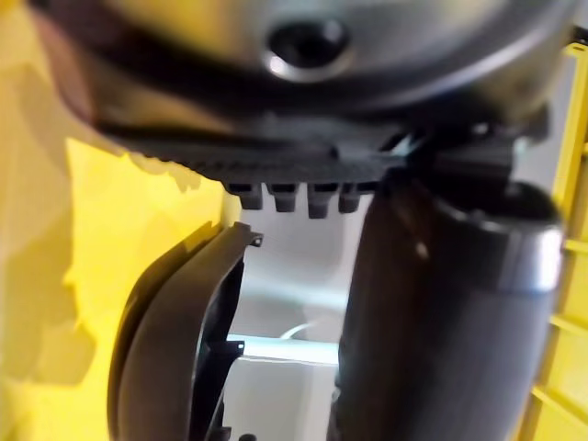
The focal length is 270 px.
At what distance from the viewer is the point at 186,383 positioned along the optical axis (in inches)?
4.17

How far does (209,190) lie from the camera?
6.64 inches

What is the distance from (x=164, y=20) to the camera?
0.04m

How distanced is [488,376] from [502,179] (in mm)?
34

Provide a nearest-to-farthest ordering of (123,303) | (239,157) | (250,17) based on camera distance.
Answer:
1. (250,17)
2. (239,157)
3. (123,303)

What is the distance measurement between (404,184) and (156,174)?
0.09 m

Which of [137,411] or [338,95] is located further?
[137,411]

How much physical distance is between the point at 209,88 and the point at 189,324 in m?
0.10

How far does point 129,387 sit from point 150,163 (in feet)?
0.28

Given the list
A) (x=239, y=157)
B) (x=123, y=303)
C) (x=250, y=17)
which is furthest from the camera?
(x=123, y=303)

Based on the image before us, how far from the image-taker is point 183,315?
11.5 cm

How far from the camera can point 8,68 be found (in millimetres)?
53

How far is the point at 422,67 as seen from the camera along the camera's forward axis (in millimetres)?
44

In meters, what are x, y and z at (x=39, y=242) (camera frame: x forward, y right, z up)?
(0.066, -0.064, -0.002)

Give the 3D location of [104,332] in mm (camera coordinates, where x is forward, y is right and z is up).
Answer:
(97, -71, -34)

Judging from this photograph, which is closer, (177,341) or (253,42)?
(253,42)

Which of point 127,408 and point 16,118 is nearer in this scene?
point 16,118

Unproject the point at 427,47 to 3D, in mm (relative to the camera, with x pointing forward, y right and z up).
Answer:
(42, 18, 28)

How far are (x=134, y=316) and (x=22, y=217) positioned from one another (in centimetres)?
6.6

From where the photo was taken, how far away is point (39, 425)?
0.08 meters

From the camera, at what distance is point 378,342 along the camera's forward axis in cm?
5.5

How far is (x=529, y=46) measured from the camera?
4.1cm
